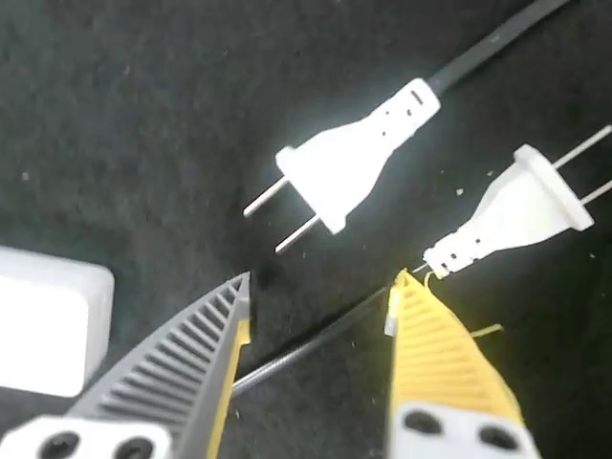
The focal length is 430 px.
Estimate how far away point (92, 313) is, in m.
0.099
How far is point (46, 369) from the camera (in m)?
0.099
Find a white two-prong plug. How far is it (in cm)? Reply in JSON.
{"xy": [530, 205], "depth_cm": 9.9}
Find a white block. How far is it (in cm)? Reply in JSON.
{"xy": [55, 300], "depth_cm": 9.5}
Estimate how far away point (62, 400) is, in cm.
12.1
